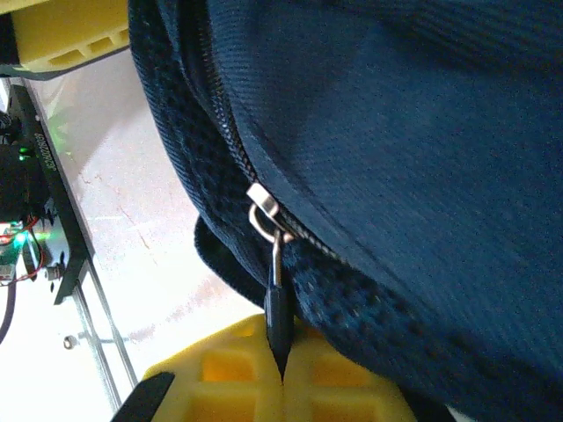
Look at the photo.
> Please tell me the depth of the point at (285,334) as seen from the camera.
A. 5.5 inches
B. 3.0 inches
B
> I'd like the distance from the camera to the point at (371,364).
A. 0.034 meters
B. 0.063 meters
B
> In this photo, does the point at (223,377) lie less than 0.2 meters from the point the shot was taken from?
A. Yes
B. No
A
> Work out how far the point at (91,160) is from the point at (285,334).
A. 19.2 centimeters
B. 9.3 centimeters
A
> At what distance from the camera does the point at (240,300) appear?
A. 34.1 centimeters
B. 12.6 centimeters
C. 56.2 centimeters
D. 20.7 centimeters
B
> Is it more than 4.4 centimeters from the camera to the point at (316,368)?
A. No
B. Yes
B
